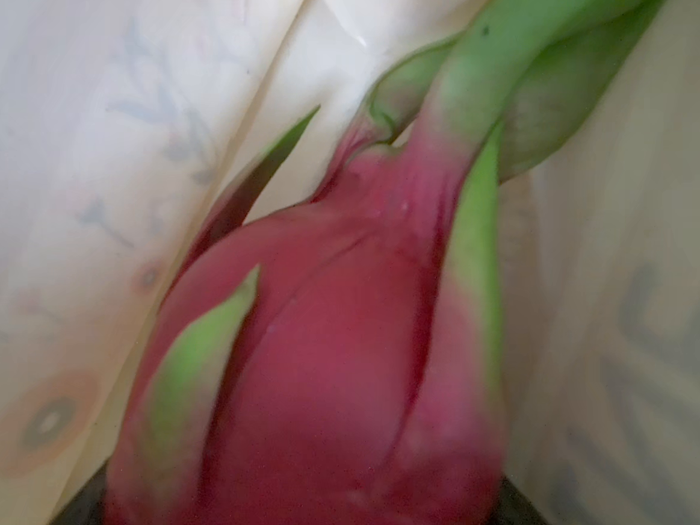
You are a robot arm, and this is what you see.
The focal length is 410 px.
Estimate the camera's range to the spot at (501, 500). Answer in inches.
~3.2 inches
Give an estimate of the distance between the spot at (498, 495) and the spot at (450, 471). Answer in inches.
~0.8 inches
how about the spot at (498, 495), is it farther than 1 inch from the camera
Yes
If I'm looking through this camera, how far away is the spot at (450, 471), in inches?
~2.7 inches
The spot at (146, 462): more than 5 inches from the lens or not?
No
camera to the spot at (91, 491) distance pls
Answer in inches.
~2.9 inches
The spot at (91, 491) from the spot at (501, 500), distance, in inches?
~3.0 inches
